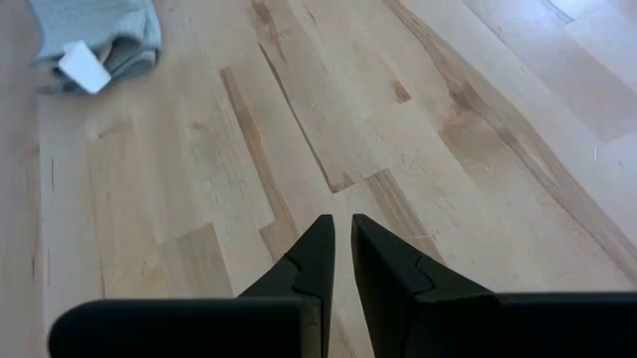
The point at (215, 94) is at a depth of 28.2 centimeters.
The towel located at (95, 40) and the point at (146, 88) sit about 6.0 centimeters from each other.
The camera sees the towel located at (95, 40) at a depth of 28.9 centimeters.
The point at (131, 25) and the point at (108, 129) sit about 10.2 centimeters from each other.
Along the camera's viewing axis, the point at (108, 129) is 28.6 centimeters out.
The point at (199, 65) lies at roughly 29.9 centimeters from the camera.
